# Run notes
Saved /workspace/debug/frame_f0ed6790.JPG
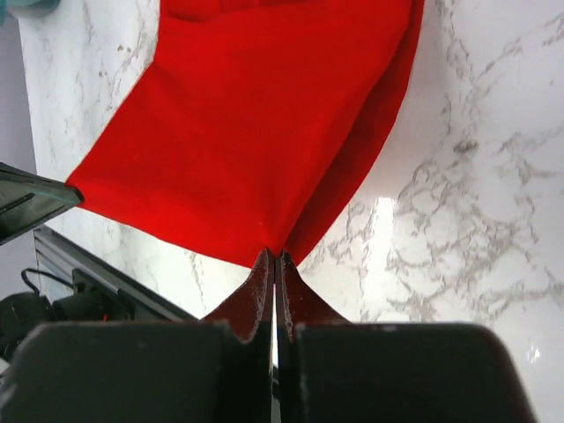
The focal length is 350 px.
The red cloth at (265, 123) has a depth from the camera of 26.2 cm.
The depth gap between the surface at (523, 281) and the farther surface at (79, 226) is 38.7 cm.
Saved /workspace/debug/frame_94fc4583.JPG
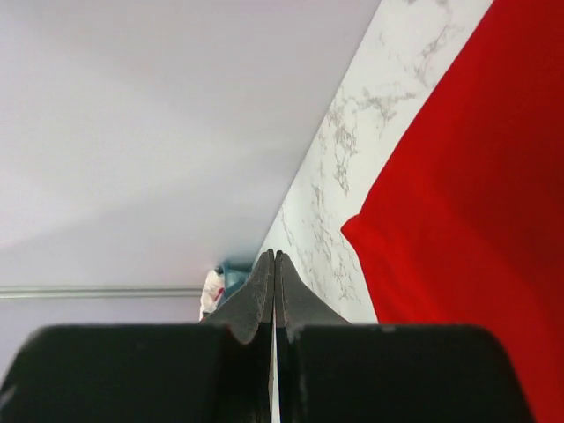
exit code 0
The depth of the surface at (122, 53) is 37.0 cm.
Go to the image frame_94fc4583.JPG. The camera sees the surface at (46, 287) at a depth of 95.9 cm.
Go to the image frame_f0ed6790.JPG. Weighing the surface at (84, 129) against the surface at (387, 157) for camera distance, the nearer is the surface at (387, 157).
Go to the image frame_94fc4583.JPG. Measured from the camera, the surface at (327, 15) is 35.5 cm away.
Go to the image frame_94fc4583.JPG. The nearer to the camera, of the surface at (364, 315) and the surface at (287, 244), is the surface at (364, 315).
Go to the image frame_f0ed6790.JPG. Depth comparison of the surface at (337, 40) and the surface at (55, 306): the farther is the surface at (55, 306).
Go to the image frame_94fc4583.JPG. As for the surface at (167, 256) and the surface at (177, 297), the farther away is the surface at (177, 297).
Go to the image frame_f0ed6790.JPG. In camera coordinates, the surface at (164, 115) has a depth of 31.7 cm.
